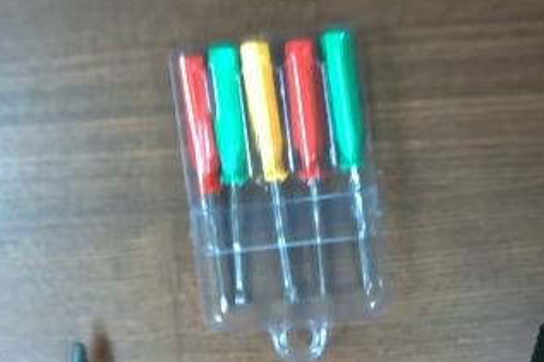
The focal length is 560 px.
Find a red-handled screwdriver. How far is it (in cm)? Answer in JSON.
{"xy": [304, 76], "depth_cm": 21.3}
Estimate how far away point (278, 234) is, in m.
0.227
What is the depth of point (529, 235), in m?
0.224
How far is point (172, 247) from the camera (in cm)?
23.0
